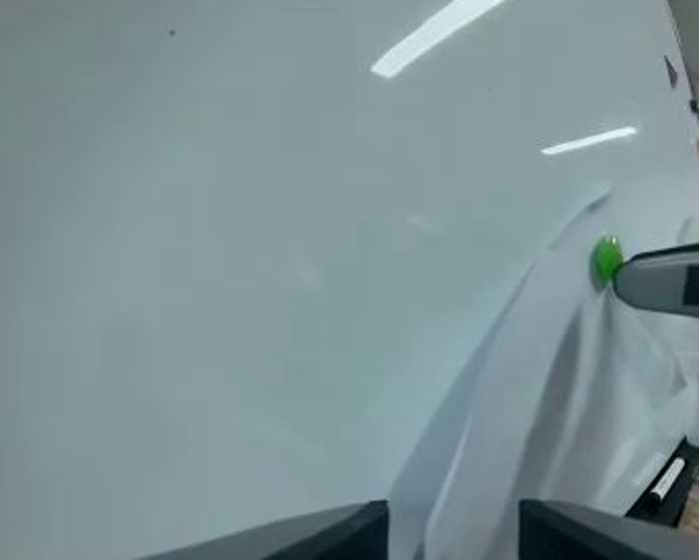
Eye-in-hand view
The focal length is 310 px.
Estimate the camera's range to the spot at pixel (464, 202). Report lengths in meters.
0.122 m

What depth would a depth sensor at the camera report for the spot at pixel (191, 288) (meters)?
0.090 m

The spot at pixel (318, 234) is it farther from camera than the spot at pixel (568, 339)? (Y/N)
N

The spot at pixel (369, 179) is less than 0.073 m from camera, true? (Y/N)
N

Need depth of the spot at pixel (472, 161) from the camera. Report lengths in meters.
0.124 m

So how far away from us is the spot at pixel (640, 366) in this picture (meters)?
0.178 m

